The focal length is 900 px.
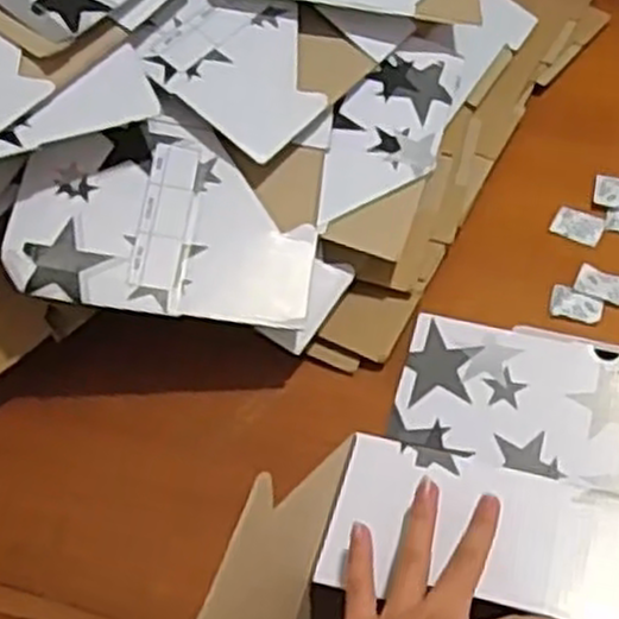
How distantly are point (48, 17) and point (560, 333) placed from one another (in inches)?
16.51

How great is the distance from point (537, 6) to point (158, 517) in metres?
0.578

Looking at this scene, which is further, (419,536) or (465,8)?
(465,8)

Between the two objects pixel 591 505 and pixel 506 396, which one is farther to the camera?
pixel 506 396

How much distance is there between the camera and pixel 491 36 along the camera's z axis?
800 millimetres

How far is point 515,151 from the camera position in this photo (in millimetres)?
760

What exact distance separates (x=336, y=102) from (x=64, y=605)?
393mm

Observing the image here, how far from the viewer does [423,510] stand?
480 millimetres

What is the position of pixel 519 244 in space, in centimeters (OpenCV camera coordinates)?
(16.8, -5.2, 71.1)

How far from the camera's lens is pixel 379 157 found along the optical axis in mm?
684

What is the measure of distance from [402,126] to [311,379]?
0.680 ft

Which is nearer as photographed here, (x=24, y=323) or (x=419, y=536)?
(x=419, y=536)

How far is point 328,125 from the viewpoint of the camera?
0.688 m

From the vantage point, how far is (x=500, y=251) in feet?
2.324

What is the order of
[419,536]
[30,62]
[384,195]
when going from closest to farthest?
[419,536] < [30,62] < [384,195]

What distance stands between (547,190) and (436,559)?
37.7 centimetres

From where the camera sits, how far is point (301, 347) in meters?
0.660

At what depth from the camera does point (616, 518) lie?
49.1 centimetres

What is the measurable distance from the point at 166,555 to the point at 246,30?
0.378 meters

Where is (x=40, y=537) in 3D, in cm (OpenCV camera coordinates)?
(-17.5, 14.9, 64.2)

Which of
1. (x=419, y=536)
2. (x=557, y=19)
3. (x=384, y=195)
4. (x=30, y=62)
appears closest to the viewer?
(x=419, y=536)

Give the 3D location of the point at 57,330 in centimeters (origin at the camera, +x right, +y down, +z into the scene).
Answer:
(-17.7, 1.3, 67.1)

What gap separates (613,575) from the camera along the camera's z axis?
47.9cm
